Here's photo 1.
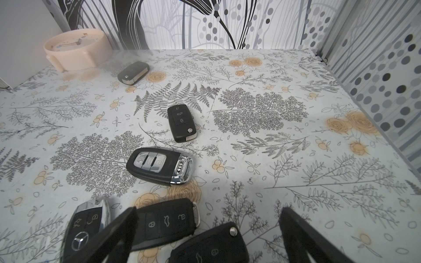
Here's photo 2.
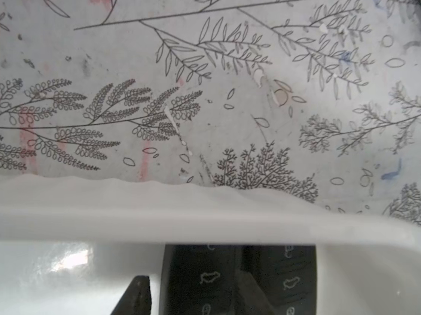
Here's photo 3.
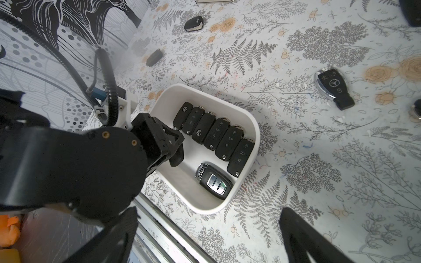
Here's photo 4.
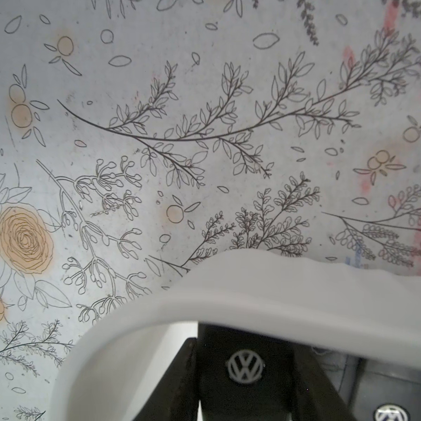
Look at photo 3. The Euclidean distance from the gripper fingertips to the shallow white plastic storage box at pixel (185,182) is 20 centimetres.
